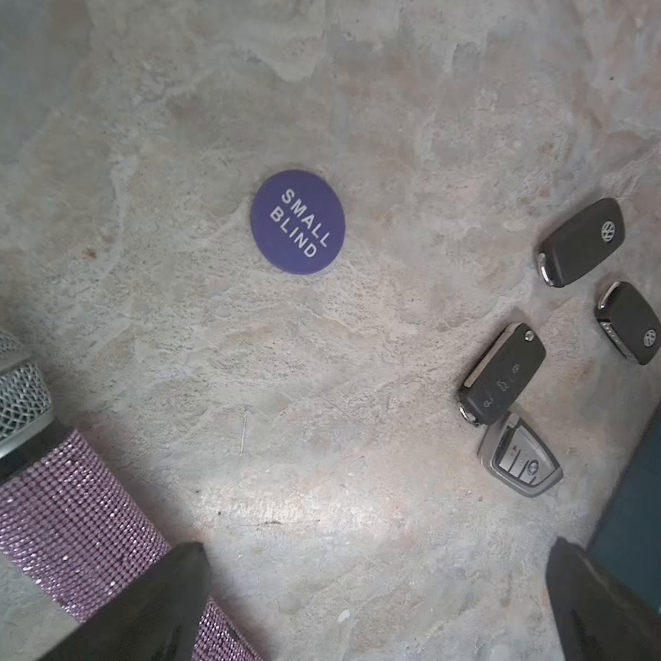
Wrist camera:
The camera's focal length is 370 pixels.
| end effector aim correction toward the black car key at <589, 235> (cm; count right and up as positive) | [13, 4] |
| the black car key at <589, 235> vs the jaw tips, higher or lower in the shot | higher |
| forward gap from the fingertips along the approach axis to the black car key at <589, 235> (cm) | 18 |
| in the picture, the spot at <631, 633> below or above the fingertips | below |
